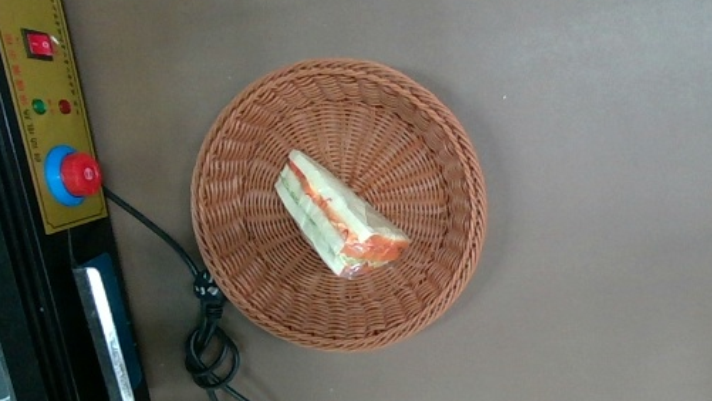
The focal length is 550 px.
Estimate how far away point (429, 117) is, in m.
0.52
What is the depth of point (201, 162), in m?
0.53
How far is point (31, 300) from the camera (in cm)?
48.4
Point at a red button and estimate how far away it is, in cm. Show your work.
Location: (81, 175)
Opposite edges: (81, 152), (81, 196)
Apparent size = 196 - 152 = 44 px
Physical size ≈ 4.2 cm
Depth = focal length × physical size / apparent size = 550 × 4.2 / 44 = 52.5 cm
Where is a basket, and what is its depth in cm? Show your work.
Location: (371, 125)
Opposite edges: (192, 205), (486, 205)
Apparent size = 486 - 192 = 294 px
Physical size ≈ 29.0 cm
Depth = focal length × physical size / apparent size = 550 × 29.0 / 294 = 54.3 cm
